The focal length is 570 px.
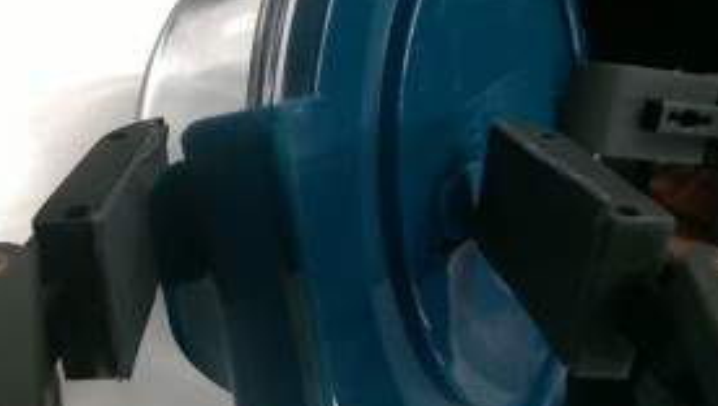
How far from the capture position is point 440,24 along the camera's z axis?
109 millimetres

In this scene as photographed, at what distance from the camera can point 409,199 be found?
0.328ft

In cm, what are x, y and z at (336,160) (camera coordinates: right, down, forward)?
(-0.4, -0.7, 8.5)

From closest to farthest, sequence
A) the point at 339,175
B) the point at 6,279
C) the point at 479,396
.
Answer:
the point at 6,279 < the point at 339,175 < the point at 479,396

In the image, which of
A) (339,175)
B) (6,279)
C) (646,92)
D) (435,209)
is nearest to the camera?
(6,279)

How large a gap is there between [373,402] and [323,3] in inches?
2.54

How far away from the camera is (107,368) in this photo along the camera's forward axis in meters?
0.07

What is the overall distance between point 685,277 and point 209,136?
66mm

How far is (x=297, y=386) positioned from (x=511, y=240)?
4.5 centimetres

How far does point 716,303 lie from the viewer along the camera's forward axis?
70 millimetres

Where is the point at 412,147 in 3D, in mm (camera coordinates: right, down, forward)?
(9, -10, 100)

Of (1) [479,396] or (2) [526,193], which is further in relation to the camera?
(1) [479,396]

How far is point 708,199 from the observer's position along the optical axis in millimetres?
241

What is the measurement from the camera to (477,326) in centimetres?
13.8

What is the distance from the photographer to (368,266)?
0.09m

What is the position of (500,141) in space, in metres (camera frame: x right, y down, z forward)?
(0.026, -0.012, 0.108)

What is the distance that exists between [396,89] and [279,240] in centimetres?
3.4

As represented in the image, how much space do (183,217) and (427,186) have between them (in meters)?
0.04

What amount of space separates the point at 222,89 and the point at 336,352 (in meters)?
0.07

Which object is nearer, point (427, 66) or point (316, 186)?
point (316, 186)

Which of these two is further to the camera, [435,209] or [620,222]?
[435,209]

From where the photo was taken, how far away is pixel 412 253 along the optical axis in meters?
0.10

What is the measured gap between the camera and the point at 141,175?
0.09 metres
